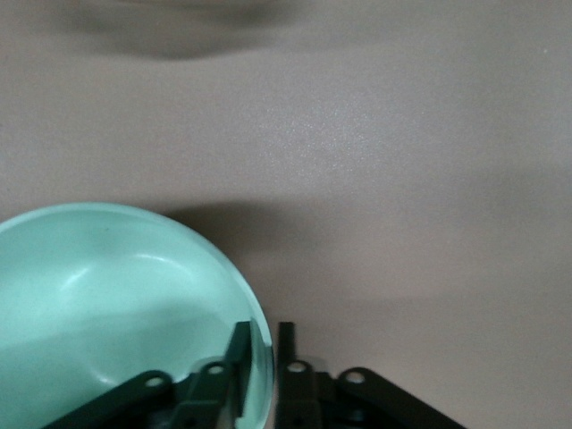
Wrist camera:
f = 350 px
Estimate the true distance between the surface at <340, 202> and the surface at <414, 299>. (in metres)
0.067 metres

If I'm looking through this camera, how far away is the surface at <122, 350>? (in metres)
0.175 metres

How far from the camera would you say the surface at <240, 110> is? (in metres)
0.172 metres

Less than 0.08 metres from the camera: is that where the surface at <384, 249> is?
no

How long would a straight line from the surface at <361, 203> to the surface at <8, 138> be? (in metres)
0.177 metres

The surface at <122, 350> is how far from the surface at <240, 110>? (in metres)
0.135 metres

